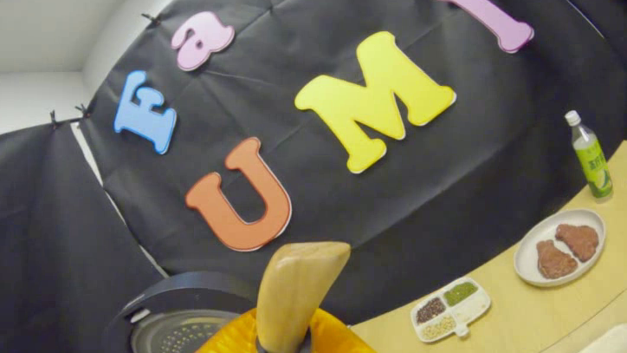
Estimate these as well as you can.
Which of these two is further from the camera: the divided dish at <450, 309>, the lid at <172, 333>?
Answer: divided dish
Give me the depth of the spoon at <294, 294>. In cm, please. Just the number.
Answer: 9.3
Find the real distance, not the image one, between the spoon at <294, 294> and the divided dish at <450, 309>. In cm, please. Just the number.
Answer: 56.1
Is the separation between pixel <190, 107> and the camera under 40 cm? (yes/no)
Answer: No.
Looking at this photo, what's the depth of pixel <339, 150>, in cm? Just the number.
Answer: 71.9
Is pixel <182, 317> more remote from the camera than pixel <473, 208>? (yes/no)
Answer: No.
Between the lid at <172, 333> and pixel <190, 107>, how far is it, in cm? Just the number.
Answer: 79.4
